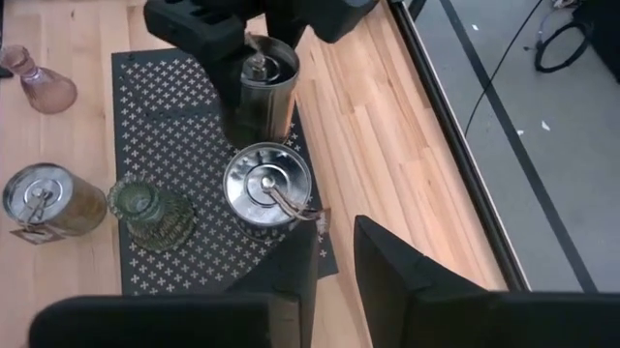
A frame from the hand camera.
Increasing the gripper's distance from the paper tag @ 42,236 requires a lateral move to the right.
best vertical move in the frame to get away from the paper tag: up
Relative to the silver tin @ 70,208, the gripper is on the right.
